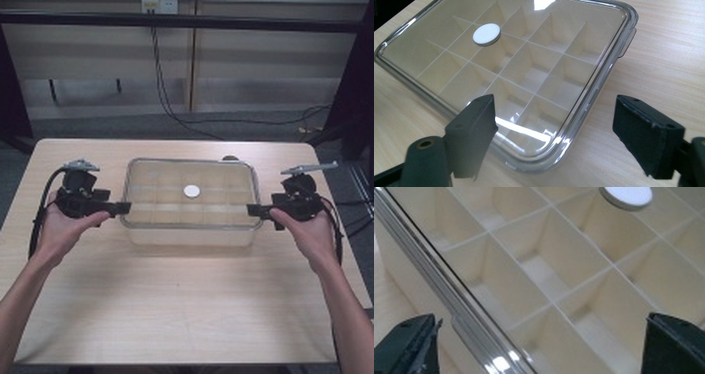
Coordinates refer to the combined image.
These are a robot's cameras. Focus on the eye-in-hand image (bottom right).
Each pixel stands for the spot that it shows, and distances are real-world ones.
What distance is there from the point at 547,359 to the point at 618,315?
60 millimetres

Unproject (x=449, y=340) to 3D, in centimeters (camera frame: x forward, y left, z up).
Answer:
(19.0, 5.2, -3.5)

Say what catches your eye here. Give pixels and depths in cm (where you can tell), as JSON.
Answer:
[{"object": "disc", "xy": [626, 187], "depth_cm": 23.2}, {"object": "lid", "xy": [584, 229]}]

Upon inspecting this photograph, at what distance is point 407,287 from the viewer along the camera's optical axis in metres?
0.213

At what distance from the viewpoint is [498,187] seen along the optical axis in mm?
285

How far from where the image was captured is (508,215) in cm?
28.9

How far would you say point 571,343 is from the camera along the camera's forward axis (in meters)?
0.200

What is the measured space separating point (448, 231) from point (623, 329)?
0.483 ft

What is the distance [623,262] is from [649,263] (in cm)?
4.7

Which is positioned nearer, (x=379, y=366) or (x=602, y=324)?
(x=379, y=366)

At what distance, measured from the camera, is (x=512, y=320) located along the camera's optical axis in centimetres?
23.7

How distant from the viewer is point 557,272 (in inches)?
10.81

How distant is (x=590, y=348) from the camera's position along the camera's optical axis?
190mm

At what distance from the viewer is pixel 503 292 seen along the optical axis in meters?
0.234

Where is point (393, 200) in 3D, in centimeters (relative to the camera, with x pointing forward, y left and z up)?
(17.2, 7.5, 4.1)

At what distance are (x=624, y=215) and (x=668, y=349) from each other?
20.6 centimetres

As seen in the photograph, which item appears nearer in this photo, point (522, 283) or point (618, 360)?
point (522, 283)

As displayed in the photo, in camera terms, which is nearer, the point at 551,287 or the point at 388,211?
the point at 388,211
